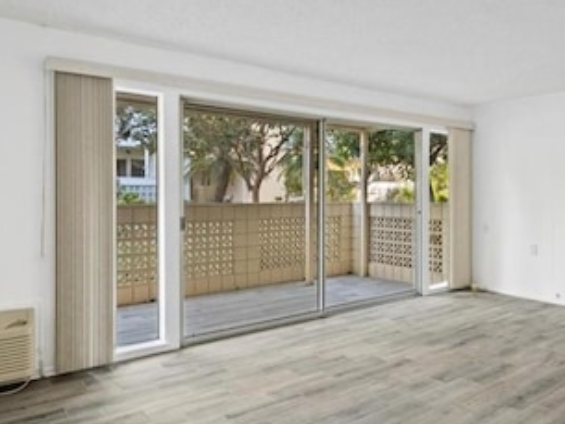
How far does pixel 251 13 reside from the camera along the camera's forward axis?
2.99m

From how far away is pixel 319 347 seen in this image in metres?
3.85

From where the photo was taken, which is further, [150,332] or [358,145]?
[358,145]

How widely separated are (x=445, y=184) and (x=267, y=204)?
2393 mm

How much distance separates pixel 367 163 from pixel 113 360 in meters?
4.62

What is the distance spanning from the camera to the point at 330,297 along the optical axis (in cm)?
564

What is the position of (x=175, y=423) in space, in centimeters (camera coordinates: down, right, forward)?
(112, -54, 271)

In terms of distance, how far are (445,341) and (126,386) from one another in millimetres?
2394

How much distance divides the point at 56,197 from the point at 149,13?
4.50 feet

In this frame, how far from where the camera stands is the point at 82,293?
352cm

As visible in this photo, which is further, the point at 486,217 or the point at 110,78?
the point at 486,217

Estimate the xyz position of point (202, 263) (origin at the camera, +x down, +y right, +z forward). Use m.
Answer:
(0.62, -0.92, 6.12)

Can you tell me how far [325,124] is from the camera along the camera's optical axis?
15.5 ft

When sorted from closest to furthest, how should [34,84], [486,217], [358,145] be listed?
[34,84] < [486,217] < [358,145]

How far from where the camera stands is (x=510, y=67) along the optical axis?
3.96 meters

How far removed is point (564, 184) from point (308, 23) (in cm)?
353

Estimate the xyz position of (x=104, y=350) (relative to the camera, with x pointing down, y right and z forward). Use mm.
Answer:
(967, -1208, 3616)

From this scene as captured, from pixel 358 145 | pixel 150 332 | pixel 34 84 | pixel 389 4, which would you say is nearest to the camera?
pixel 389 4

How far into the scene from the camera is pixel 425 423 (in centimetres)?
251

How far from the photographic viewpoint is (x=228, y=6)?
114 inches

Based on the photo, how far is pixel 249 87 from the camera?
4.14 metres

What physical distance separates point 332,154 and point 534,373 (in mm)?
4551

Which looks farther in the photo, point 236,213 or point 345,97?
point 236,213
